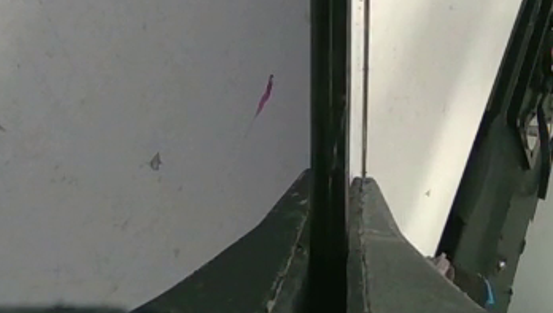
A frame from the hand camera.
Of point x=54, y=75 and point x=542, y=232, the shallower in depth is point x=54, y=75.
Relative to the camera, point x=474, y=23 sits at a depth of 41.7 cm.
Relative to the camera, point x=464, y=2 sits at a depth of 40.3 cm.
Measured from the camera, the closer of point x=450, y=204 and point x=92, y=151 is point x=92, y=151.
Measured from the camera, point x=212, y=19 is 22.5 cm away.
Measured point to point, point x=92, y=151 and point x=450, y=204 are 27.5 cm apart.
